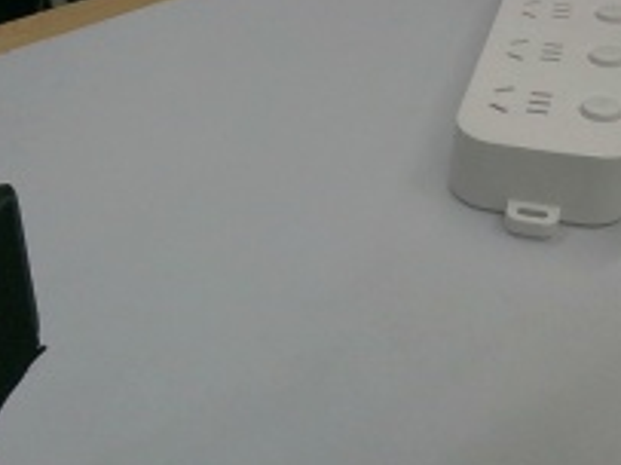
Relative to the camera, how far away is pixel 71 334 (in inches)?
9.08

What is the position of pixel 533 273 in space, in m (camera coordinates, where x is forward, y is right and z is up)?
(0.233, 0.079, -0.015)

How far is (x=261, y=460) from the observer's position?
0.188m

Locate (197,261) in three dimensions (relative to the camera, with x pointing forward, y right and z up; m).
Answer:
(0.253, -0.043, -0.011)

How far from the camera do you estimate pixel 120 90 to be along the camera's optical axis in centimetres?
36.0

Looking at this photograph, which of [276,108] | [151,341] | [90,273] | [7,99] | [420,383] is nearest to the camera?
[420,383]

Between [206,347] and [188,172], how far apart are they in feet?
0.334

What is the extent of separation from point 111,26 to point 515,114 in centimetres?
28.0

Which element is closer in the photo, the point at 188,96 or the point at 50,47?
the point at 188,96

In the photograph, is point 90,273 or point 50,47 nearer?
point 90,273

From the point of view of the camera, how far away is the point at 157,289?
24.4 cm

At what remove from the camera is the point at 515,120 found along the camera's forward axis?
0.247m

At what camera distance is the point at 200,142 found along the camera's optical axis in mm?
315

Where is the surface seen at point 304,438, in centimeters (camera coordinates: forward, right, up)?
(19.2, -0.2, -6.0)

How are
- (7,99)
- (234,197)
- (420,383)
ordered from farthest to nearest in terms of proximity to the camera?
(7,99) > (234,197) > (420,383)

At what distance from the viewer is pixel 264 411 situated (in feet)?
0.659

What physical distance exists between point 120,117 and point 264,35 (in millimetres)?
106

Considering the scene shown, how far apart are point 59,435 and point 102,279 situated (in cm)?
6.7

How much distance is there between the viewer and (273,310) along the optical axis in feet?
0.758

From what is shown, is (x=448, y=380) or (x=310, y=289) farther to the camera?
(x=310, y=289)

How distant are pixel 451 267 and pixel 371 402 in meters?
0.063

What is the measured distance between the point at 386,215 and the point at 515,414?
0.098m

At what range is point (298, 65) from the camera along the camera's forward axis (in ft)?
1.190
